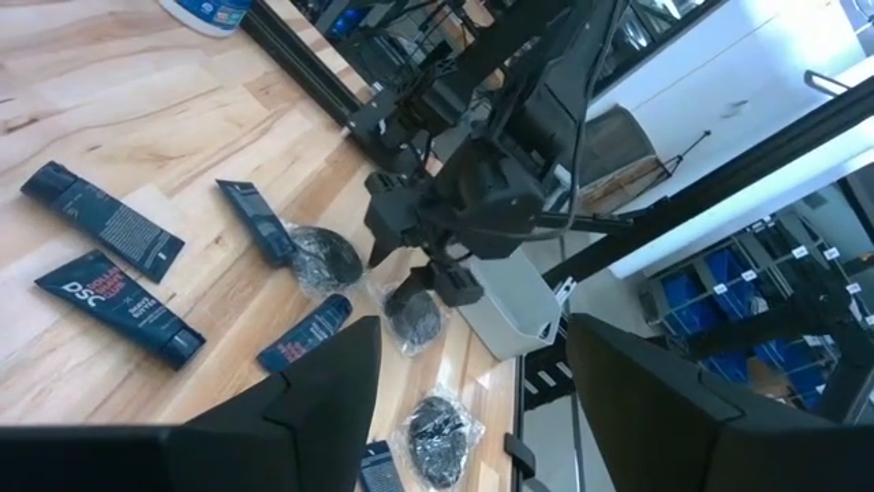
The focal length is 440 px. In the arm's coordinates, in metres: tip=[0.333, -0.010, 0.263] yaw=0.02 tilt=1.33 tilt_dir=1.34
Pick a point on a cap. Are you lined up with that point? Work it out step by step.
Cap: pixel (49, 182)
Where the gripper would land, going straight down: below the picture
Offset right in the picture ≈ -0.145 m
Offset up in the picture ≈ 0.185 m
Picture right, in the arm's axes = (cos(yaw), sin(yaw)) = (cos(0.02), sin(0.02)) = (1.000, 0.020)
Picture up, in the arm's axes = (-sin(yaw), cos(yaw)) = (-0.020, 1.000)
Move = offset right × picture right + offset up × picture up = -0.145 × (1.000, 0.020) + 0.185 × (-0.020, 1.000) = (-0.149, 0.182) m
New position = tip + move = (0.333, -0.010) + (-0.149, 0.182) = (0.184, 0.172) m
Distance to move = √((-0.149)² + 0.182²) = 0.235 m
Lined up (within 0.02 m)? 0.235 ≥ 0.02, so no
